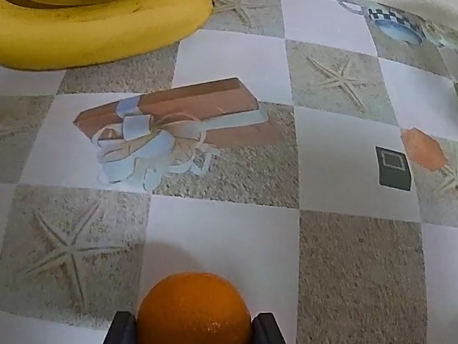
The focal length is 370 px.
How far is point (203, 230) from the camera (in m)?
0.16
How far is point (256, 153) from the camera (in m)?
0.17
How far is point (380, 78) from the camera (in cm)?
19.7
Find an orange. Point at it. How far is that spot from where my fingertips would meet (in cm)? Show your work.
Where the fingertips would meet: at (189, 320), depth ≈ 13.1 cm
Orange: at (194, 328), depth ≈ 10.9 cm
Forward = object depth - fingertip depth = 10.9 - 13.1 = -2.2 cm
Right of the fingertips ≈ 0.2 cm
Down from the fingertips ≈ -0.3 cm
Straight-line distance = sqrt(forward^2 + right^2 + down^2) = sqrt((-2.2)^2 + 0.2^2 + (-0.3)^2) = 2.2 cm
